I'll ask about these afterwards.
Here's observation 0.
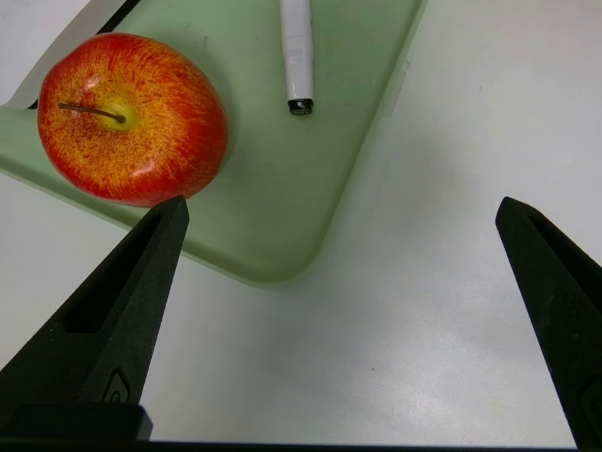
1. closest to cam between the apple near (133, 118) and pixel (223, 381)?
The apple near (133, 118)
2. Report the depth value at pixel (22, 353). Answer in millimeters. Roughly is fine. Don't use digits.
Sixty-seven millimetres
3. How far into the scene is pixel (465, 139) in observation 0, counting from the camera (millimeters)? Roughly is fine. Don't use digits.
Two hundred eight millimetres
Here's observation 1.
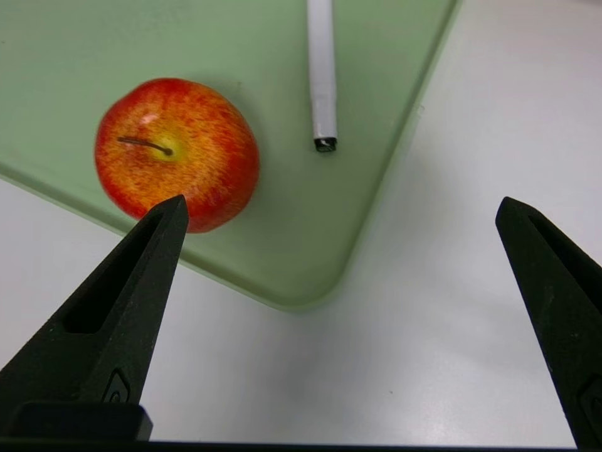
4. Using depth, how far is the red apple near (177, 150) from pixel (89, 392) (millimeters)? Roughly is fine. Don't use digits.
One hundred forty-four millimetres
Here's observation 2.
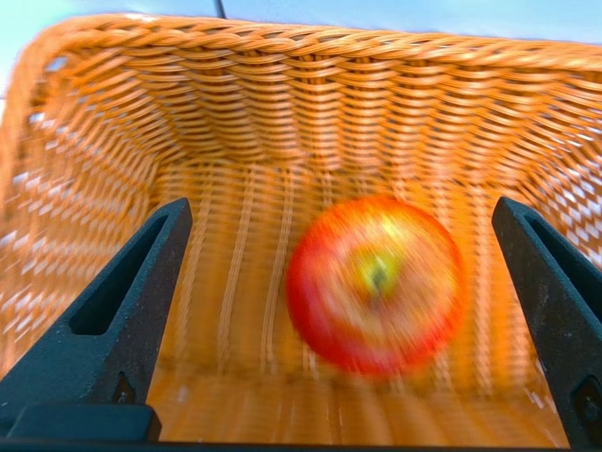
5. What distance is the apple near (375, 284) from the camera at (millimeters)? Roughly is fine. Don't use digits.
One hundred sixty-five millimetres
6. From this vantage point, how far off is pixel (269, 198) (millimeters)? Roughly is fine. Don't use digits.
Two hundred forty-four millimetres
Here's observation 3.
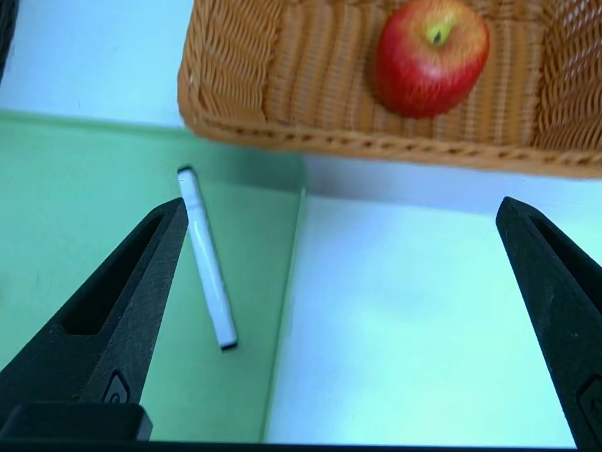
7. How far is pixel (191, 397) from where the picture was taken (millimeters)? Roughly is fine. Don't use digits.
Three hundred seventeen millimetres
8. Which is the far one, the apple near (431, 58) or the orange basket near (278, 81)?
The orange basket
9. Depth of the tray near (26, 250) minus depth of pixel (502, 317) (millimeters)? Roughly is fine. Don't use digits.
Fifty-five millimetres
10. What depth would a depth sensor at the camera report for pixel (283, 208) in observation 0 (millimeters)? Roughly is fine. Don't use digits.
Two hundred twenty-four millimetres
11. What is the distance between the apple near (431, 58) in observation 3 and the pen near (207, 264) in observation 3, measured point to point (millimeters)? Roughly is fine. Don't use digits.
Two hundred twenty millimetres
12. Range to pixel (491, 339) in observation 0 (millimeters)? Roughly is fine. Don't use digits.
Two hundred seven millimetres
